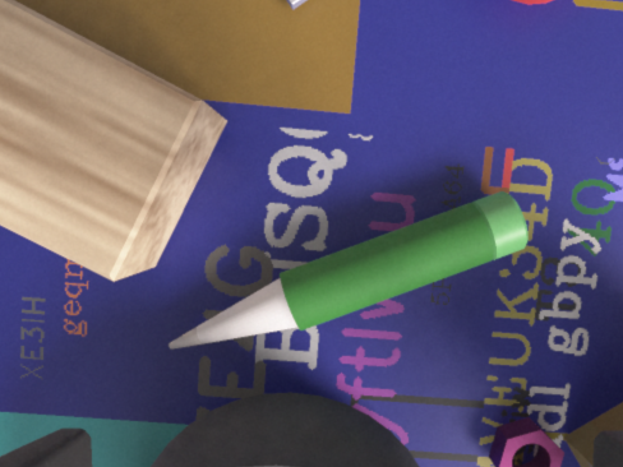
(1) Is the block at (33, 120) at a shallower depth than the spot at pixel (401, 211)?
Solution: Yep.
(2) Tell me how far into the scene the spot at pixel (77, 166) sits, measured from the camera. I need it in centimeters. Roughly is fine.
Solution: Approximately 13 centimeters.
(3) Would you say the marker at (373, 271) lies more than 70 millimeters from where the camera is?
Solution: Yep.
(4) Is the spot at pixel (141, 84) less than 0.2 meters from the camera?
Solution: Yep.
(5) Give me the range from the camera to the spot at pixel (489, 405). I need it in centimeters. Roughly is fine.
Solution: That's 17 centimeters.
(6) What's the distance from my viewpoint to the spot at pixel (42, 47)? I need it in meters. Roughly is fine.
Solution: 0.13 meters from the camera.
